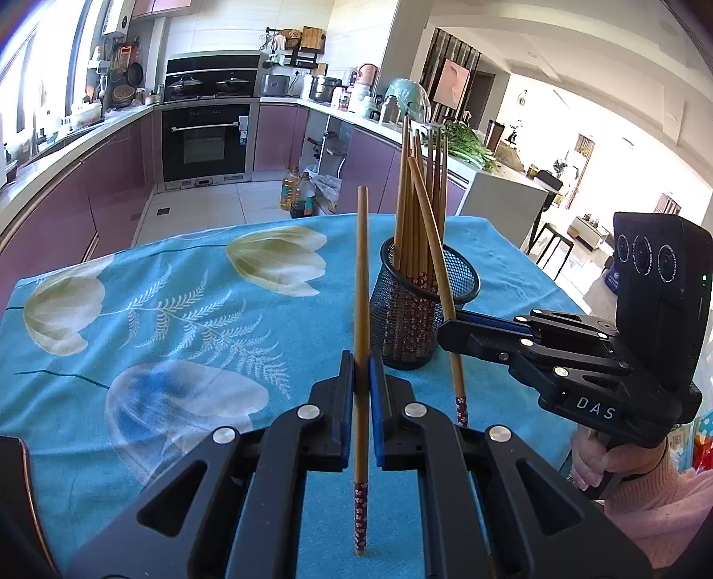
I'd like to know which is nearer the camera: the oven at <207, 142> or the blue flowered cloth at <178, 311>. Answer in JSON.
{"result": "blue flowered cloth"}
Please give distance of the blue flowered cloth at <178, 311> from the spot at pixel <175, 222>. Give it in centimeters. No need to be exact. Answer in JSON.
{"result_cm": 176}
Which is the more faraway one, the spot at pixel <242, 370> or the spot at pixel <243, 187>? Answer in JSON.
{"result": "spot at pixel <243, 187>"}
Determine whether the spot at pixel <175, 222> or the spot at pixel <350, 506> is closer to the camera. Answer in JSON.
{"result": "spot at pixel <350, 506>"}
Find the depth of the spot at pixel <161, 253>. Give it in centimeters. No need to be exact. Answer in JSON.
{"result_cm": 26}
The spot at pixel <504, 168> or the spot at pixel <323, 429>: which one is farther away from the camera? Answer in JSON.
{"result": "spot at pixel <504, 168>"}
